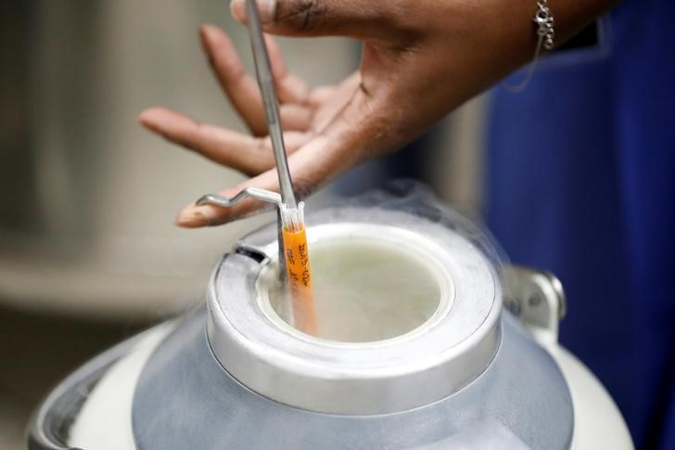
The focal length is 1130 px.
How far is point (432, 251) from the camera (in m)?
0.58
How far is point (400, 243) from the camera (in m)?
0.59
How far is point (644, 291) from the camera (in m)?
0.83
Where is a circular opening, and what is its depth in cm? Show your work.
Location: (365, 289)
Edge pixels: (267, 295), (439, 288)
Apparent size = sqrt((439 - 267)^2 + (295 - 288)^2) = 172 px
Real size: about 8.7 cm
Distance = focal length * real size / apparent size = 1130 * 8.7 / 172 = 57.2 cm
